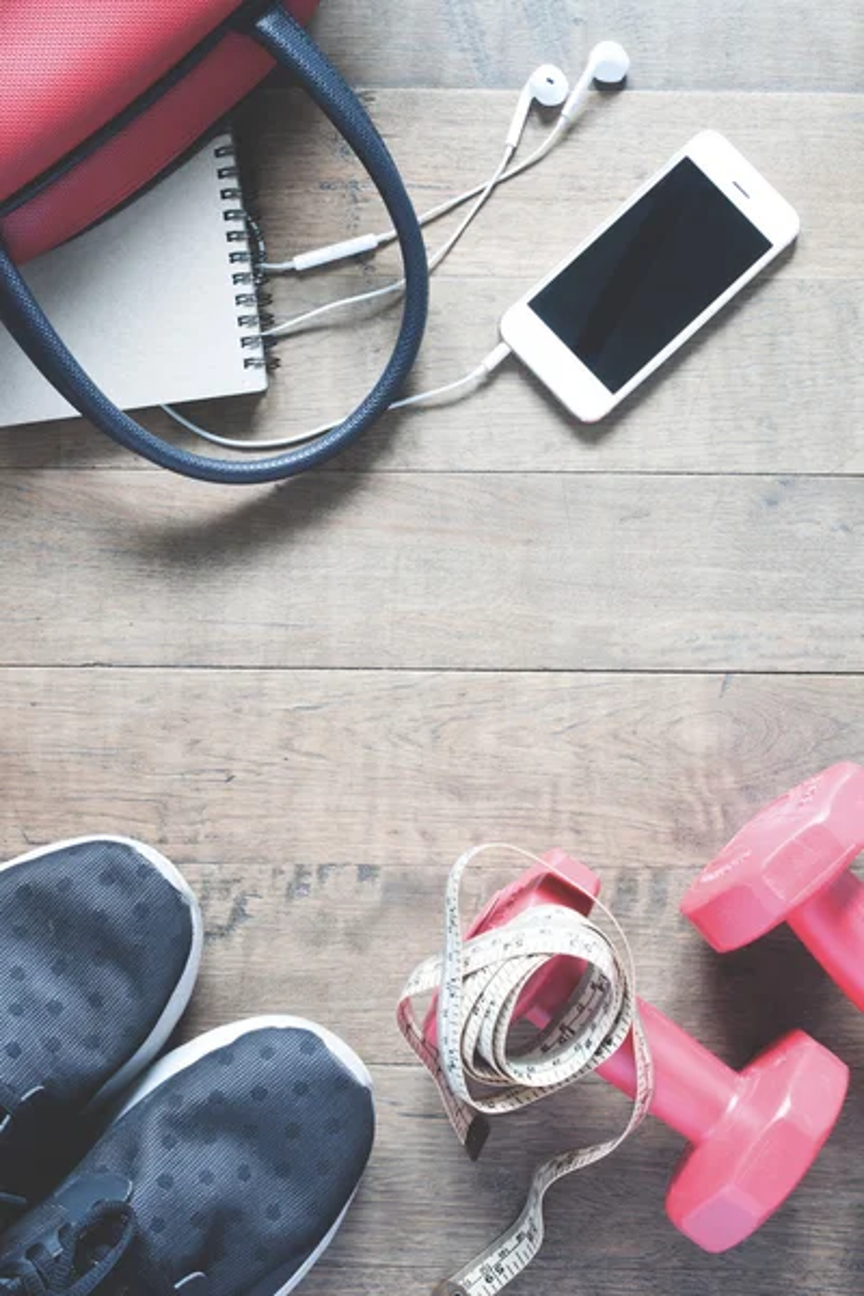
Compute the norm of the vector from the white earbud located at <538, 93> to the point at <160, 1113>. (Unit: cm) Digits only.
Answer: 44.6
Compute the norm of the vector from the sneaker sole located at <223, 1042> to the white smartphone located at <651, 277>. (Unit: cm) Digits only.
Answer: 36.0
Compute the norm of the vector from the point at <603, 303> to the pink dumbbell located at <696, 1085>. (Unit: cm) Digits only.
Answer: 31.8
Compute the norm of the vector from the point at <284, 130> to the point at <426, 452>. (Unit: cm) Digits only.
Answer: 14.7
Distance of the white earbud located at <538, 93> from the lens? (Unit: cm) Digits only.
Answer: 80.0
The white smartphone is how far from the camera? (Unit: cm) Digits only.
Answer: 79.9
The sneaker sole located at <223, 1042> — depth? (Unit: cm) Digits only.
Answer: 79.1
